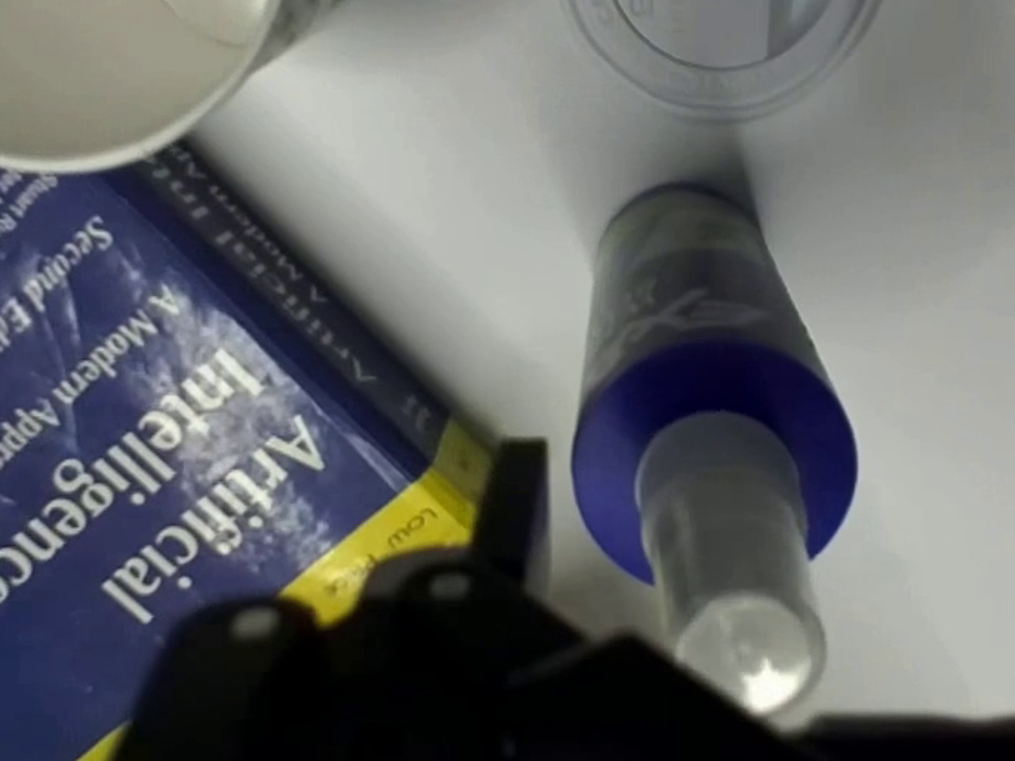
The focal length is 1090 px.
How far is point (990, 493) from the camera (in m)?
0.341
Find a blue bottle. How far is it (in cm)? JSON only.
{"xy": [714, 443], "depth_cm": 15.7}
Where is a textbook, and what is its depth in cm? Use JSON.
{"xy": [55, 428], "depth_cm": 28.2}
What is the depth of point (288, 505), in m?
0.287
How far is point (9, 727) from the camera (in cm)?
31.5
